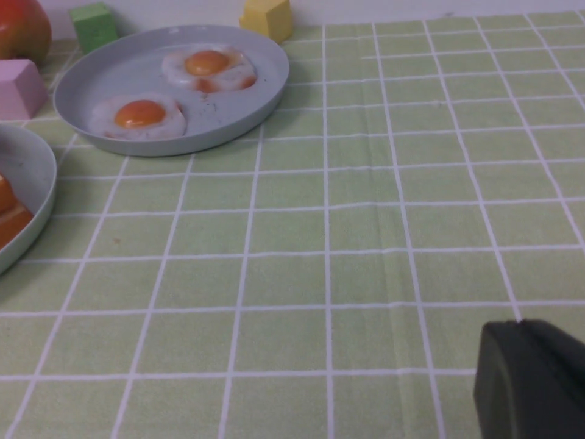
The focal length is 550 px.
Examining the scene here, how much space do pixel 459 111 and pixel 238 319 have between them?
9.45 inches

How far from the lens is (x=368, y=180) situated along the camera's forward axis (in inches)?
14.36

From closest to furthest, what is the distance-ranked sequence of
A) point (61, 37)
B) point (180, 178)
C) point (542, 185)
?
point (542, 185)
point (180, 178)
point (61, 37)

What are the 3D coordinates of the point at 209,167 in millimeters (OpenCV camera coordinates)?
(-58, -36, 388)

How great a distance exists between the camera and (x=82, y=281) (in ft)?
1.040

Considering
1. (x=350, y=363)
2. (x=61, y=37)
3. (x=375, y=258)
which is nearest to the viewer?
(x=350, y=363)

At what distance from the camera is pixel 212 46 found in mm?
510

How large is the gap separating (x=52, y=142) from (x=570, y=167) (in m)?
0.369

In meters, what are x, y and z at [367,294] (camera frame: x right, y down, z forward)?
(0.040, 0.040, 0.295)

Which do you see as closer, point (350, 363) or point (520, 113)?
point (350, 363)

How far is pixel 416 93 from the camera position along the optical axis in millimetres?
439

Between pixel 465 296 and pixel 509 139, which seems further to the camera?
pixel 509 139

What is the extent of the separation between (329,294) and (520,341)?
20.6 centimetres

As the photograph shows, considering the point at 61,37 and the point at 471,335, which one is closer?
the point at 471,335

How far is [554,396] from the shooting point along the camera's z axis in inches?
3.13

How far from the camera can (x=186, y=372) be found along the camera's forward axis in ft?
0.879

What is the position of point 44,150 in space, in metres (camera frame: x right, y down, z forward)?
(-0.172, -0.048, 0.387)

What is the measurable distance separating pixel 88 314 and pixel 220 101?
21.6 centimetres

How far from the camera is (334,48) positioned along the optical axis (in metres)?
0.507

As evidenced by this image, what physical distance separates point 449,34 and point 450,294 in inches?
12.11

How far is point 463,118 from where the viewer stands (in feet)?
1.342

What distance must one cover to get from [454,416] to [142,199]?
23.5cm

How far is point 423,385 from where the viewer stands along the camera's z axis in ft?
0.831
